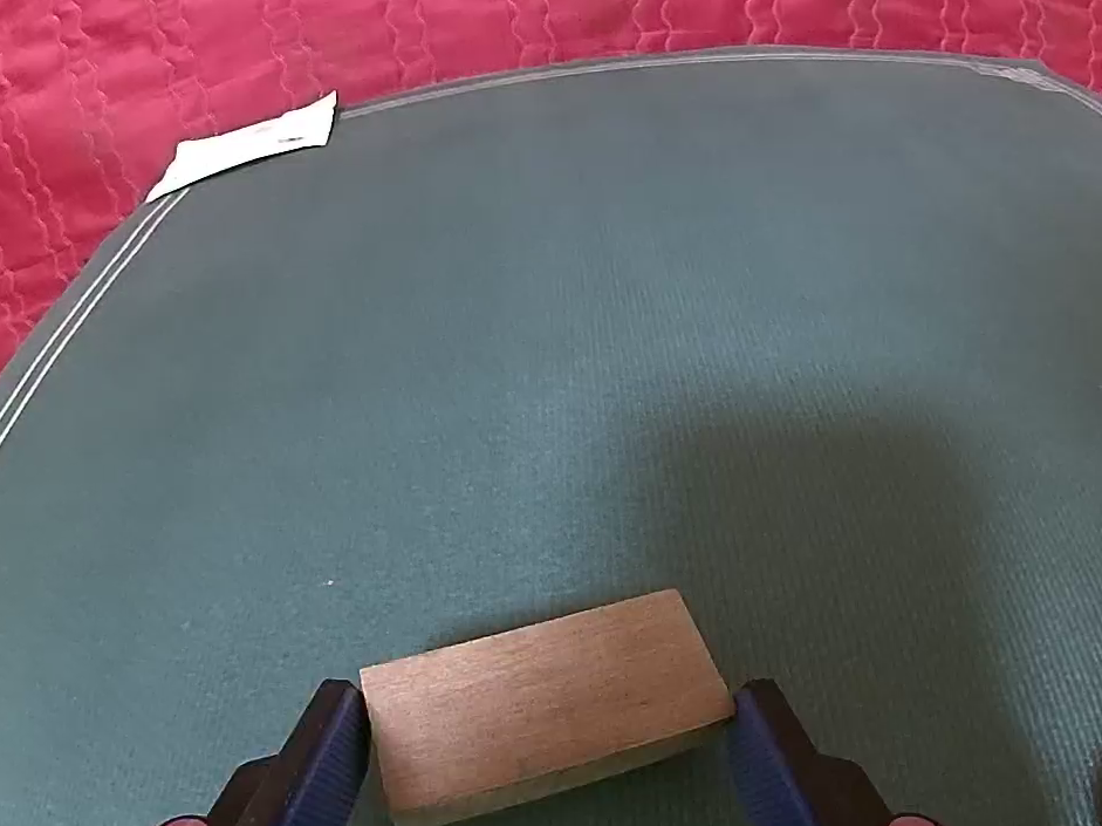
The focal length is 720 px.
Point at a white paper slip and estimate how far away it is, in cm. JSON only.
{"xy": [305, 125], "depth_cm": 46.7}
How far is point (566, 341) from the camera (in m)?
0.228
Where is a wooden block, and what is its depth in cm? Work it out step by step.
Pixel: (506, 717)
Edge pixels: (376, 753), (713, 665)
Span in the image = sqrt((713 - 376)**2 + (753 - 665)**2) = 348 px
Real span ~ 5.8 cm
Distance = focal length * real span / span in the image = 720 * 5.8 / 348 = 12.0 cm
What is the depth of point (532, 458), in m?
0.192
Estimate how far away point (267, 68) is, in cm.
49.6
